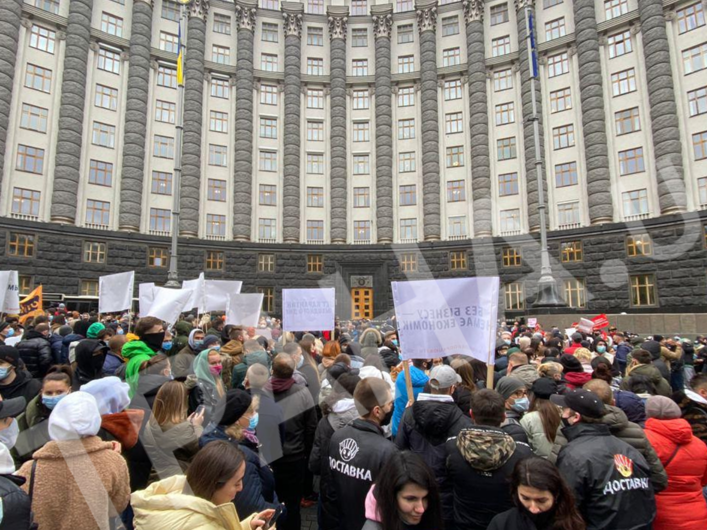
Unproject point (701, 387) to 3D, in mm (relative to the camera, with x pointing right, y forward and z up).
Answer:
(4109, 5132, -1456)

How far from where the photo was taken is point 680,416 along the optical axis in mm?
3829

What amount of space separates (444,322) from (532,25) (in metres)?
28.8

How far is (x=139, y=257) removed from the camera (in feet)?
93.8

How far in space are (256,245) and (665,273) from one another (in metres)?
25.7

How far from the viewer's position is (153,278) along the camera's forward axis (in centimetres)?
2871

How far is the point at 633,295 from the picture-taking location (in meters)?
26.3

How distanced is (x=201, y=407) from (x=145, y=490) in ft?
6.90

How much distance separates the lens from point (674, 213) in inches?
1005

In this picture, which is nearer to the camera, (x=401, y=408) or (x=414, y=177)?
(x=401, y=408)

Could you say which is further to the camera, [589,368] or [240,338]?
[240,338]

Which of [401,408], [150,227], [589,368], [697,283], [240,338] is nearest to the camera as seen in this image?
[401,408]

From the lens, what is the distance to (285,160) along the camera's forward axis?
33322 millimetres

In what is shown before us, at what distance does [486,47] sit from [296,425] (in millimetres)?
35312

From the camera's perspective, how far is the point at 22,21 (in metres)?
27.6

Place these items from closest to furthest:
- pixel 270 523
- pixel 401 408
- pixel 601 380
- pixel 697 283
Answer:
pixel 270 523
pixel 601 380
pixel 401 408
pixel 697 283

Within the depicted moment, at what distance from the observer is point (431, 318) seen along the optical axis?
5618 millimetres

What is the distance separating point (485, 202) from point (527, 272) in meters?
5.71

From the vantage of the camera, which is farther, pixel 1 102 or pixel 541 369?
pixel 1 102

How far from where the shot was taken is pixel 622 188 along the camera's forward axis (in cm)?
2787

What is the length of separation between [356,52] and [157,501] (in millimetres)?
38398

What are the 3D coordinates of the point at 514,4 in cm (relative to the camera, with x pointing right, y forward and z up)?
(1172, 3316, 1886)

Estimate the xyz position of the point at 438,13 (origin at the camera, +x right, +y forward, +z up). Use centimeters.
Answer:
(658, 3523, 1935)
